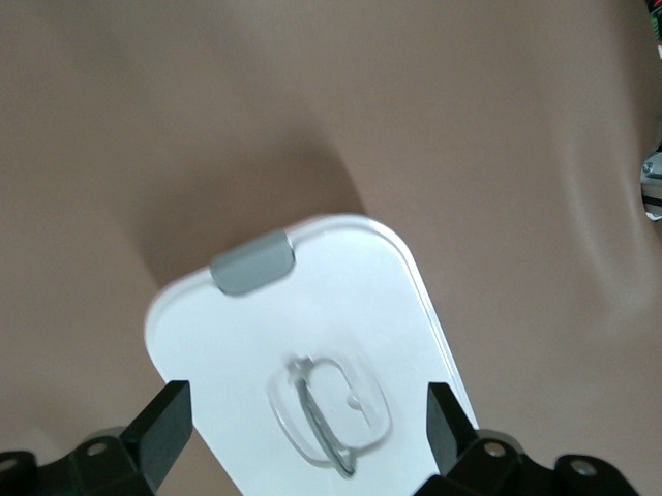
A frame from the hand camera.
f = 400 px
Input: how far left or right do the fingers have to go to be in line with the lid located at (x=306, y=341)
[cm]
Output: 1.3 cm left.
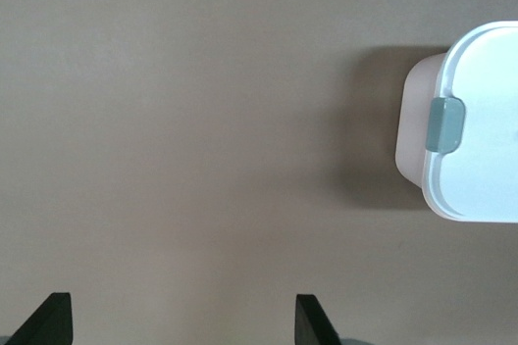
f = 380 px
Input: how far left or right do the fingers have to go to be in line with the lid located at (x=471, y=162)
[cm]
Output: 32.9 cm right.
